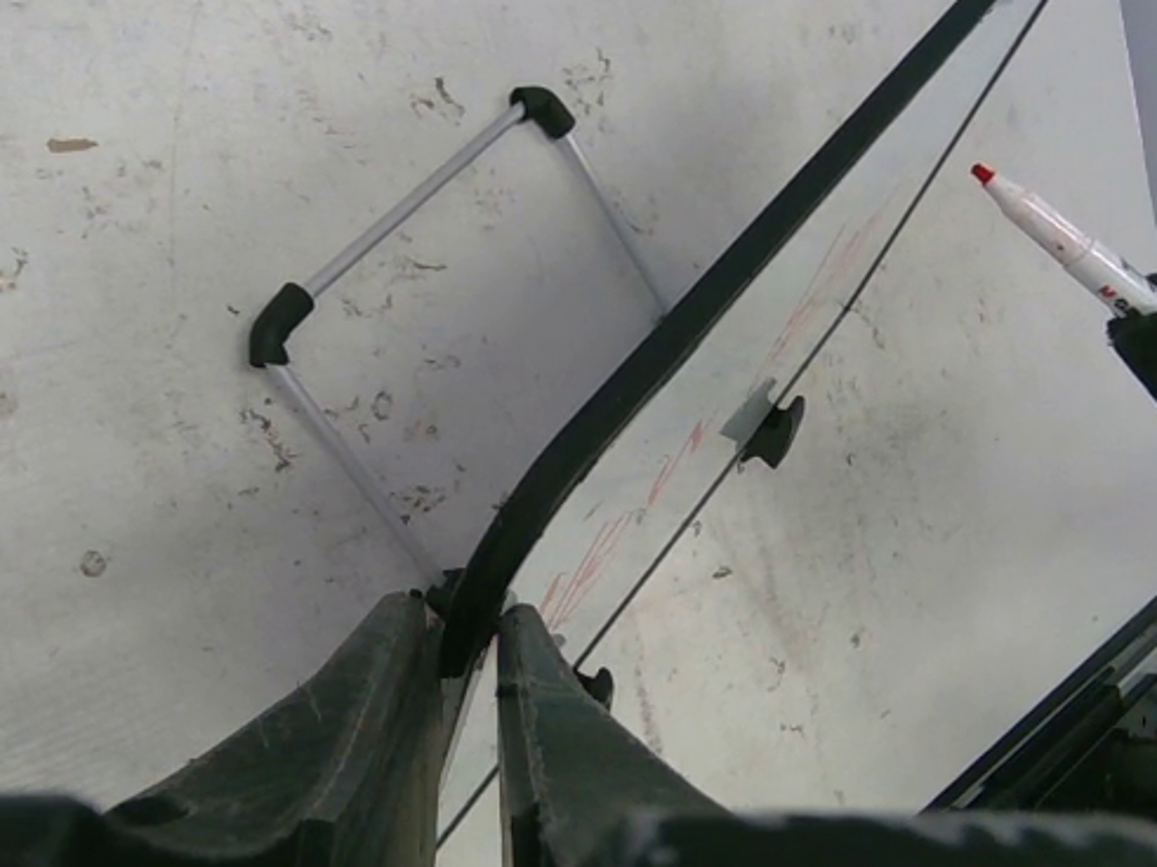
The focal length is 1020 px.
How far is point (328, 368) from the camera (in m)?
0.31
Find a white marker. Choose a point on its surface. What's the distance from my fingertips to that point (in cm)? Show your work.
Where the fingertips would meet: pixel (463, 621), depth ~ 14.9 cm
White marker: pixel (1089, 262), depth ~ 24.8 cm
Forward = object depth - fingertip depth = 24.8 - 14.9 = 9.9 cm
Right of the fingertips ~ 15.0 cm
Down from the fingertips ~ -7.7 cm
Distance = sqrt(forward**2 + right**2 + down**2) = sqrt(9.9**2 + 15.0**2 + (-7.7)**2) = 19.6 cm
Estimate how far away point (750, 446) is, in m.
0.41
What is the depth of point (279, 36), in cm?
30.5
